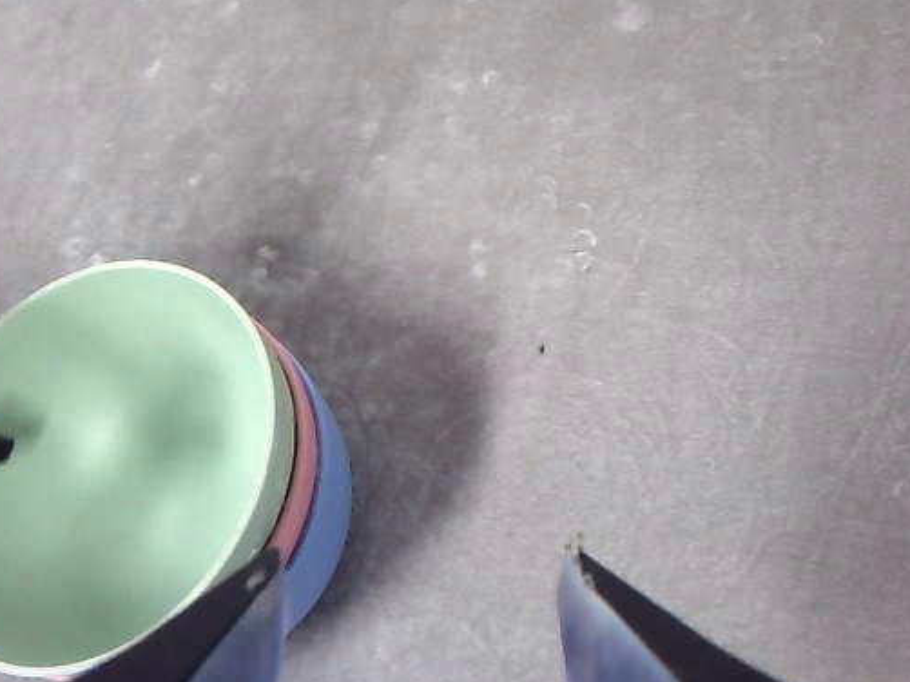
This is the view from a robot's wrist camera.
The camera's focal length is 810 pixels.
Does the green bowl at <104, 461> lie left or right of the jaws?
Left
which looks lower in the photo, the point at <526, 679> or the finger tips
The point at <526, 679>
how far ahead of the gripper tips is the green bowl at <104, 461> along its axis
8.3 in
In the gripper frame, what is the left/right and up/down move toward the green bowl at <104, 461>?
5.5 in to the left / 3.1 in down
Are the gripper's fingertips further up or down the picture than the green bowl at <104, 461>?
Down
